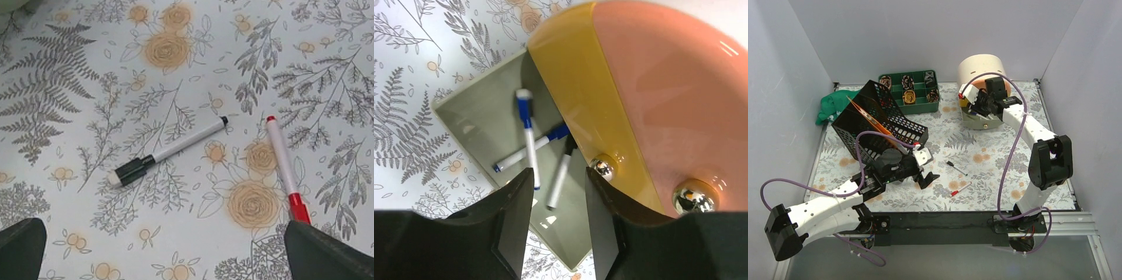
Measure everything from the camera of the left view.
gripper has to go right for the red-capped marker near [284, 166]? Yes
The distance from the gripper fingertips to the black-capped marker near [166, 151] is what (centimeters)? 20.0
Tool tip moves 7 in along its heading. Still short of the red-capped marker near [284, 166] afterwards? No
